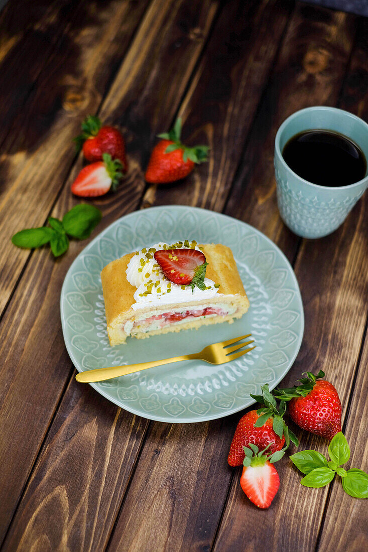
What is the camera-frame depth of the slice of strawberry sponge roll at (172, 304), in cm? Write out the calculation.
Edge pixels: (104, 304), (240, 277)
True size across the line of sight ≈ 11.8 cm
Size in pixels = √((240 - 104)² + (304 - 277)²) = 139 px
Focal length ≈ 1040 px
Distance from the camera = focal length × true size / size in pixels = 1040 × 11.8 / 139 = 88.3 cm
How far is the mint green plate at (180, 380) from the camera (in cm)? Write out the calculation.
Edge pixels: (59, 310), (303, 310)
True size across the line of sight ≈ 21.0 cm
Size in pixels = 303 - 59 = 244 px
Distance from the camera = focal length × true size / size in pixels = 1040 × 21.0 / 244 = 89.5 cm
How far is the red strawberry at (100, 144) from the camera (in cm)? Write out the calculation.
Edge pixels: (75, 139), (125, 153)
True size across the line of sight ≈ 4.8 cm
Size in pixels = √((125 - 75)² + (153 - 139)²) = 52 px
Distance from the camera = focal length × true size / size in pixels = 1040 × 4.8 / 52 = 96.0 cm
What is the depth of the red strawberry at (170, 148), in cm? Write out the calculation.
Edge pixels: (180, 118), (147, 181)
True size across the line of sight ≈ 6.5 cm
Size in pixels = √((180 - 147)² + (181 - 118)²) = 71 px
Distance from the camera = focal length × true size / size in pixels = 1040 × 6.5 / 71 = 95.2 cm
